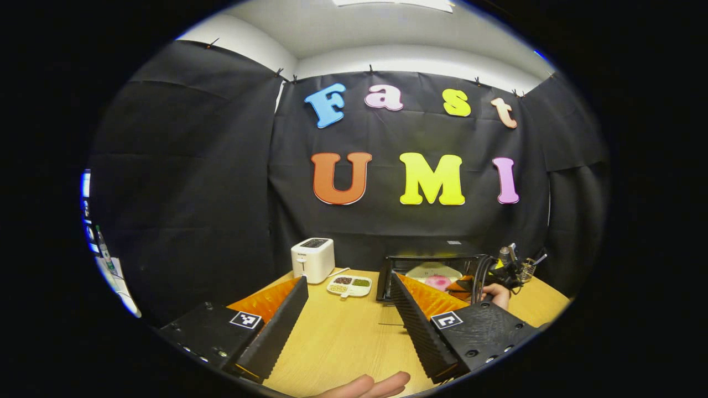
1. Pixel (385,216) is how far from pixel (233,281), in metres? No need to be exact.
~0.86m.
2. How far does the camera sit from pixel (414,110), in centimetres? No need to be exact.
~85cm.
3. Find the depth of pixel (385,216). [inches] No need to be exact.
~34in.
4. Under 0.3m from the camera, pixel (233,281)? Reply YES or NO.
NO.
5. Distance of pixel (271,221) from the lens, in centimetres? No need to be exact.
~91cm.
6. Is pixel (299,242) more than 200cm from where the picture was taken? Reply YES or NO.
NO.
